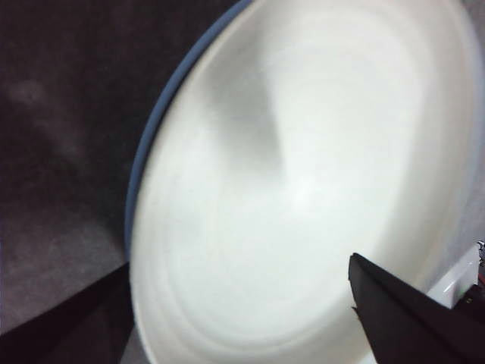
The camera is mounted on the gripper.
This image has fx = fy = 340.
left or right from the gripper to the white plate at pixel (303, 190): Right.
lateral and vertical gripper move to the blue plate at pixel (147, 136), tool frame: 40 mm to the left and 41 mm up.
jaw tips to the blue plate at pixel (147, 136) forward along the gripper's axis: 27 mm.
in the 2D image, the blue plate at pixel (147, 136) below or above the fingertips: Above.
